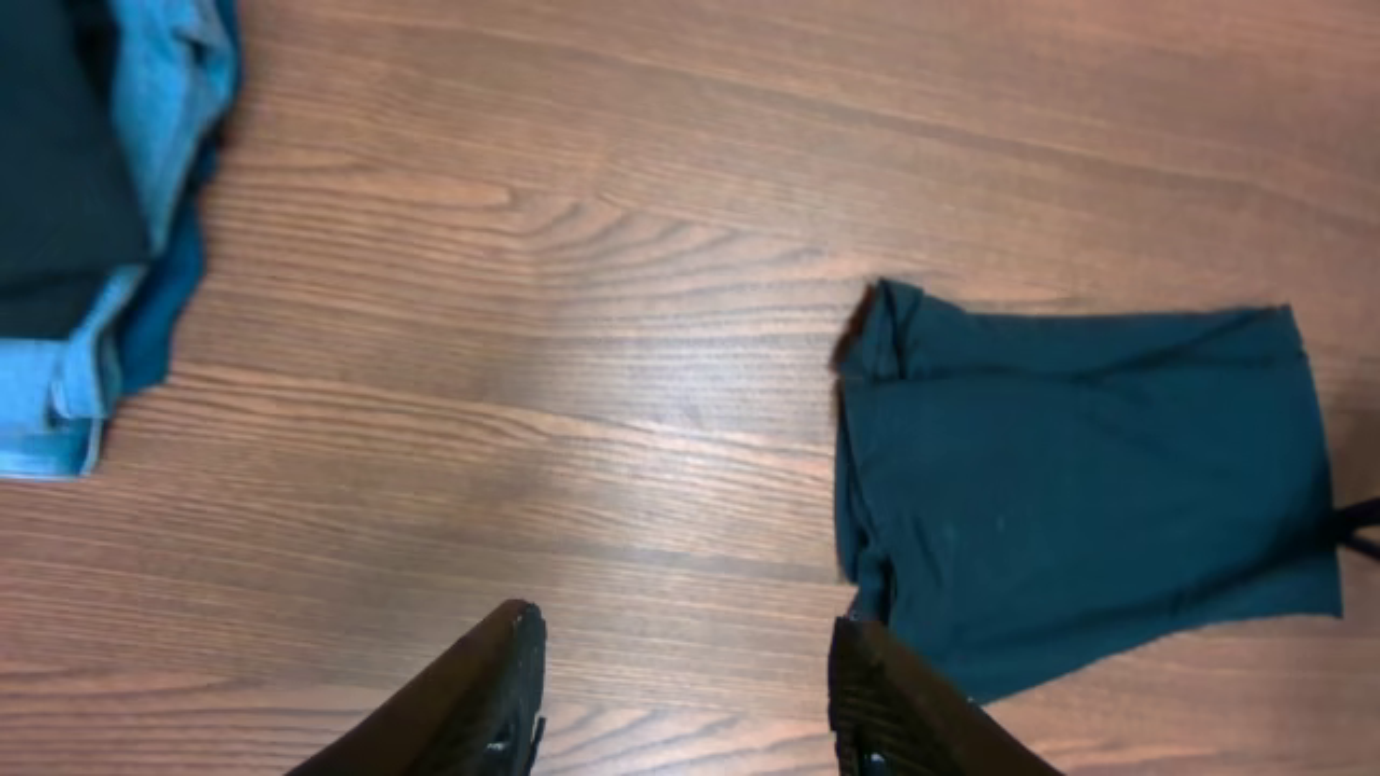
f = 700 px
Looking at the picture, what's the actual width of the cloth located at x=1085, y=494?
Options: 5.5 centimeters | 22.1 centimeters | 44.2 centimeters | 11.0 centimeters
22.1 centimeters

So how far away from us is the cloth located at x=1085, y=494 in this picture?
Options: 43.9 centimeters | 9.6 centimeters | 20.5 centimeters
43.9 centimeters

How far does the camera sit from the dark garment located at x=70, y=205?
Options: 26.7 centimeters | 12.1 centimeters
26.7 centimeters

